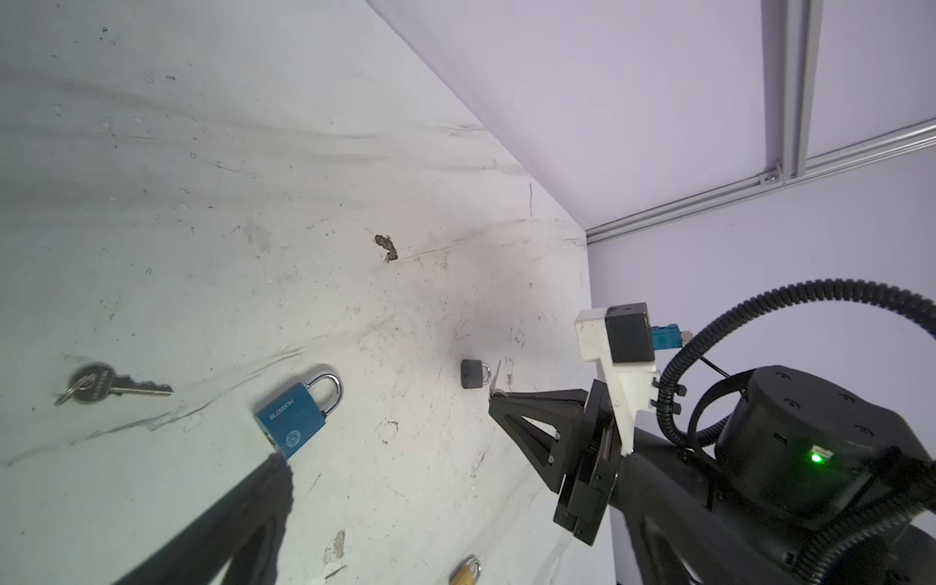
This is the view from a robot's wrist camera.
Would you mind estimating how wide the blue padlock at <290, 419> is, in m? around 0.037m
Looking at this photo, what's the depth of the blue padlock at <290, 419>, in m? around 0.235m
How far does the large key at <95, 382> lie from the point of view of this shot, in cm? around 17.9cm
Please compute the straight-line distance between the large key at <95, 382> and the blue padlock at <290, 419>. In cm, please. around 10.4cm
